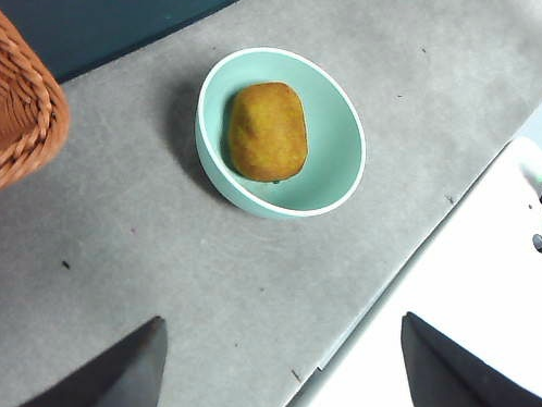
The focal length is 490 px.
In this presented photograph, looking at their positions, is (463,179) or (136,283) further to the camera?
(463,179)

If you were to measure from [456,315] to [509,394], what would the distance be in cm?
34.0

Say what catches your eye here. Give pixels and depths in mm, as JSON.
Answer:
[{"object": "small olive-brown fruit", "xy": [268, 131], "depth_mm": 325}, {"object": "grey counter", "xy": [148, 263], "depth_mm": 309}, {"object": "teal bowl", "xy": [348, 181], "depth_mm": 337}]

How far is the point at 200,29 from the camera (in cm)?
38.8

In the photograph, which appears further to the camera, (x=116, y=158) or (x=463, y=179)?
(x=463, y=179)

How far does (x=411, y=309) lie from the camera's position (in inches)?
15.01

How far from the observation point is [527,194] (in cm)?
48.6

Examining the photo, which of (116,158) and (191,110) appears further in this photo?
(191,110)

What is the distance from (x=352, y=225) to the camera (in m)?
0.386

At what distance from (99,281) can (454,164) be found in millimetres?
328

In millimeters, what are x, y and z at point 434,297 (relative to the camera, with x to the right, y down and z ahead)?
(132, 76, 394)

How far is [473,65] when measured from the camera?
20.59 inches

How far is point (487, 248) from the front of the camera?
17.22 inches

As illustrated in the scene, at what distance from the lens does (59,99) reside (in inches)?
10.07

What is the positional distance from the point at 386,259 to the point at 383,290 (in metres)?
0.024

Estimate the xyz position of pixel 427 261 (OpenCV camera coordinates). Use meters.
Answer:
(0.129, 0.048, 0.404)

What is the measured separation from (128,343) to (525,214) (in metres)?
0.460

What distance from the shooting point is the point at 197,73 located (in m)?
0.373
